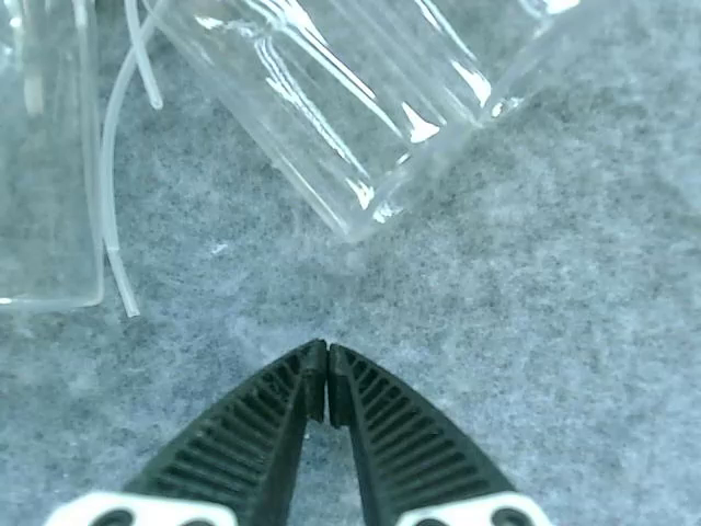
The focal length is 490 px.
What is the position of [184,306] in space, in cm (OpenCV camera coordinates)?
(-5.1, 1.2, 14.1)

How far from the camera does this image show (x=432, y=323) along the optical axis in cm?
13.4

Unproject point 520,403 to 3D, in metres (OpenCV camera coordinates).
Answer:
(0.041, 0.037, 0.129)

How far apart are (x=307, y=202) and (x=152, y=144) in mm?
51

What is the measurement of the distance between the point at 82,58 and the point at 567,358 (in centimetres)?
16.9

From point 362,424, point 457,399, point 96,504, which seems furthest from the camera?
point 457,399

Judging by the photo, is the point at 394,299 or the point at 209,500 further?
the point at 394,299

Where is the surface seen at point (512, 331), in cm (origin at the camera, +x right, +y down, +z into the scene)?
(4.0, 1.8, 13.2)

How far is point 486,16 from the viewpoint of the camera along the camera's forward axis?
0.14m

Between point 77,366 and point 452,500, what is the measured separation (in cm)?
11.4

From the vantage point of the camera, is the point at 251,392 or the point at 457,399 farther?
the point at 457,399

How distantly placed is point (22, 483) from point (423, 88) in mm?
160

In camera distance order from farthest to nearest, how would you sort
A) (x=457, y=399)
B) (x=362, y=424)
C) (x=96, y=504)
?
(x=457, y=399), (x=362, y=424), (x=96, y=504)

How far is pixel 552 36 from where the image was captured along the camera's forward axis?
143 mm

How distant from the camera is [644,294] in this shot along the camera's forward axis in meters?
0.13

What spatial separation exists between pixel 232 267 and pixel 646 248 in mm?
114

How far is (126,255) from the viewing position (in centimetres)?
14.5

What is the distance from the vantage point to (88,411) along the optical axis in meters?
0.14

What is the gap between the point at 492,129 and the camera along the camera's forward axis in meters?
0.14

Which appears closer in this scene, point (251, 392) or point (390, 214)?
point (251, 392)

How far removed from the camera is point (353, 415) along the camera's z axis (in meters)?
0.10

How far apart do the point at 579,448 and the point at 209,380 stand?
10.0 centimetres

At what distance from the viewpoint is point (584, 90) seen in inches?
5.51
